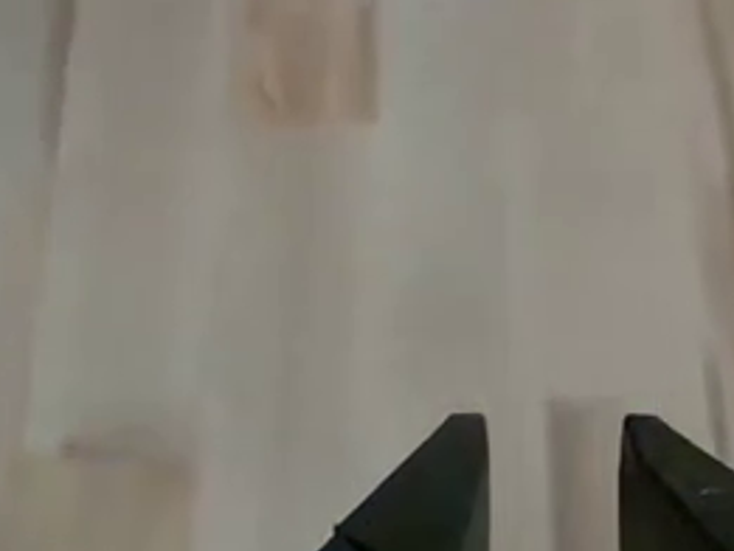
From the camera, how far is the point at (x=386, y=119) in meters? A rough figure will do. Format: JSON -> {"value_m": 0.26}
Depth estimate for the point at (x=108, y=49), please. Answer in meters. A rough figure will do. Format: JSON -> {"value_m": 0.27}
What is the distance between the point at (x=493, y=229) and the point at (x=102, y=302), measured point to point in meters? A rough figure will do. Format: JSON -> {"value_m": 0.10}
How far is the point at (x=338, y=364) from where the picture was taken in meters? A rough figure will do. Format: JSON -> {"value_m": 0.24}
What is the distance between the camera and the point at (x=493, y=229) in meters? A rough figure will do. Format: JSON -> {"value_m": 0.25}
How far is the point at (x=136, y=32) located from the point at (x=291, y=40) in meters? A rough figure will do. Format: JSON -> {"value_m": 0.04}
